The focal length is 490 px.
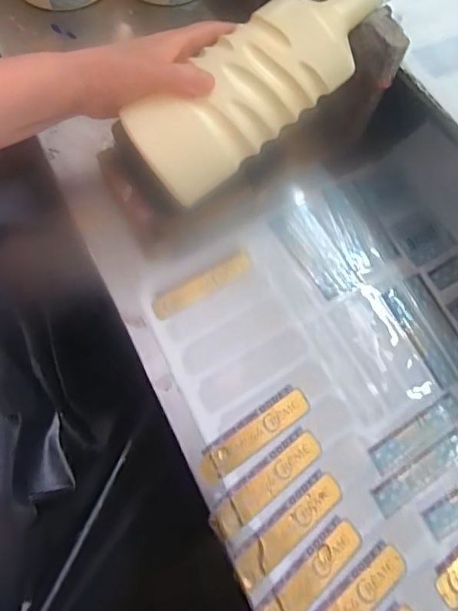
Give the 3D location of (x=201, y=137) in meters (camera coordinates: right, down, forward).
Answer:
(-0.021, -0.129, 0.348)

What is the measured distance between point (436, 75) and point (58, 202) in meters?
0.401

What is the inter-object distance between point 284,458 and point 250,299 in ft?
0.387

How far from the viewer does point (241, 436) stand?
41.6 centimetres

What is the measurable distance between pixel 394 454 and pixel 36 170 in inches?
17.08

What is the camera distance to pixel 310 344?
0.435 metres

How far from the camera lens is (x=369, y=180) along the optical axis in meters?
0.471

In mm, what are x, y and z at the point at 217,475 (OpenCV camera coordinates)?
(-10, 109, 410)

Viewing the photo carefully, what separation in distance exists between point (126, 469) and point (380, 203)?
0.326 meters

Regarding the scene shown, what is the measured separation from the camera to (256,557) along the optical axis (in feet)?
1.316

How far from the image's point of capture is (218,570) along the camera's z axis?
0.936 metres

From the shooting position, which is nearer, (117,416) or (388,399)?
(388,399)

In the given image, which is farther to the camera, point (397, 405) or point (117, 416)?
point (117, 416)

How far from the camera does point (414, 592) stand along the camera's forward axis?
0.404 m

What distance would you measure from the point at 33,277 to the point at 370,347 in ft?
1.096

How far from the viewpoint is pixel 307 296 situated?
0.442 meters

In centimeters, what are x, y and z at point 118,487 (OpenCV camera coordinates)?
(-9.5, 13.6, 47.4)

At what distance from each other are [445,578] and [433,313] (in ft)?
0.586

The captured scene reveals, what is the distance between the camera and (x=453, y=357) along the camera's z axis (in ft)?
1.440

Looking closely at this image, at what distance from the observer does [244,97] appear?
0.339 metres
